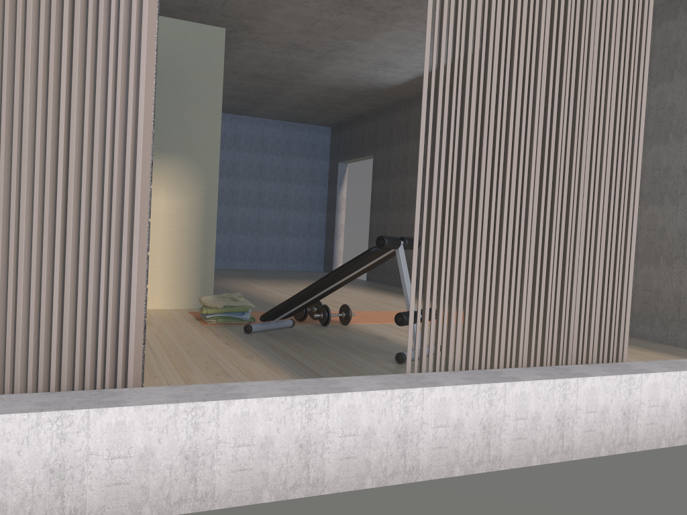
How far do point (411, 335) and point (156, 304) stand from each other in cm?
359

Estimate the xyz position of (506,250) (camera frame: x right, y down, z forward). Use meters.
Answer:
(0.63, -0.03, 2.32)

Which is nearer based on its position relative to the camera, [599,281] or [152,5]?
[152,5]

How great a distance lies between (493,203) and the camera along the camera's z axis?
2255mm

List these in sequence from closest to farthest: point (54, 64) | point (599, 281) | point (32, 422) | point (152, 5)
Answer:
point (32, 422), point (54, 64), point (152, 5), point (599, 281)

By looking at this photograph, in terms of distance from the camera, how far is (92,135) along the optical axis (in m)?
1.70

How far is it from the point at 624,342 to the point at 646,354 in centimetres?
197

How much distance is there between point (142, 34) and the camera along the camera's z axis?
1722mm

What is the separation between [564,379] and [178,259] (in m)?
3.84

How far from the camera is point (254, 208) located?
1087 cm

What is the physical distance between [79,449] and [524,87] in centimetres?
194

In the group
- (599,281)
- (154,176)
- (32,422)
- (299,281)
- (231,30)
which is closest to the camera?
(32,422)

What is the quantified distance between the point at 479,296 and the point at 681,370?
37.4 inches

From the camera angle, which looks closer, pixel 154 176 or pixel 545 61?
pixel 545 61

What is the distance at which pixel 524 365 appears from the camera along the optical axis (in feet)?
7.76

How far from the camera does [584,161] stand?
7.96 ft

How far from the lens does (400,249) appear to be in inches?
148

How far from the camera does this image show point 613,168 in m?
2.50

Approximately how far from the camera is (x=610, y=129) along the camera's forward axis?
2.48 meters

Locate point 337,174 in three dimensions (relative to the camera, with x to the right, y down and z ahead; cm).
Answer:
(-11, -155, 1102)

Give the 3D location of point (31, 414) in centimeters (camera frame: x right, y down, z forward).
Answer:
(-77, 39, 147)

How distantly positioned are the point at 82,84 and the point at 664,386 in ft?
7.79

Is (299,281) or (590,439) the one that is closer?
(590,439)
